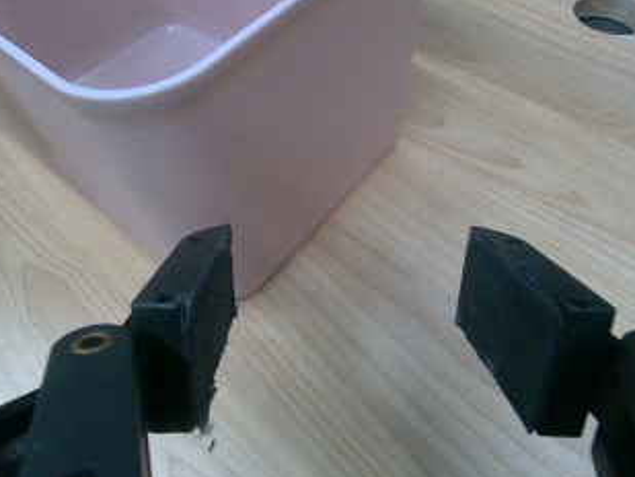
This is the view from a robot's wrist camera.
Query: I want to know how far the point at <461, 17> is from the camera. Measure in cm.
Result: 32.3 centimeters.
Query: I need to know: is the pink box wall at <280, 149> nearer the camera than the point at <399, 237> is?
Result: Yes.
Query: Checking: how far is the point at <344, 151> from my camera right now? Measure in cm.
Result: 20.7 centimeters.
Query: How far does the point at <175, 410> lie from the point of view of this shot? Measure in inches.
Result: 2.9 inches.
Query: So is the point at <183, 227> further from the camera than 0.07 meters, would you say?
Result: Yes.
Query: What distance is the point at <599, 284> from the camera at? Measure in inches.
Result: 8.2 inches.
